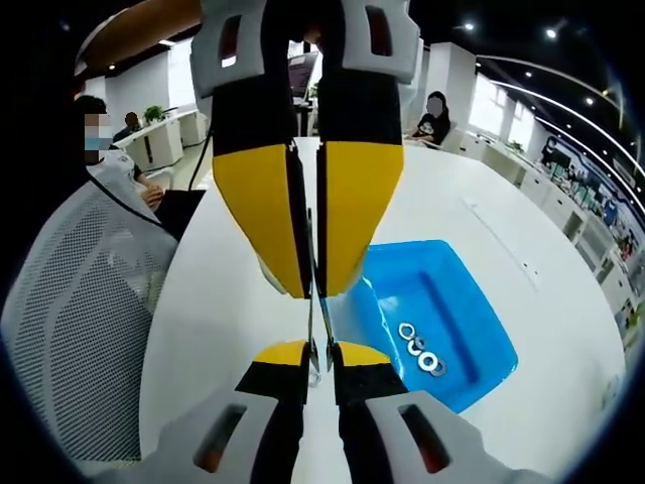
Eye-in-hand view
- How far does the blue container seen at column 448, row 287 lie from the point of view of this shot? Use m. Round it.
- About 0.21 m.
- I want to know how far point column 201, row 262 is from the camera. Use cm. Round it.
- 24 cm.
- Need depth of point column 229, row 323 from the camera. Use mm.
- Close to 187 mm.
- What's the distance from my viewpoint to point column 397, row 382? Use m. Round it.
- Roughly 0.07 m from the viewpoint.
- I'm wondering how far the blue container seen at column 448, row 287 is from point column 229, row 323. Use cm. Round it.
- It's about 24 cm.
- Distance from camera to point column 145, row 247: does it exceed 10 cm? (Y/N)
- Y
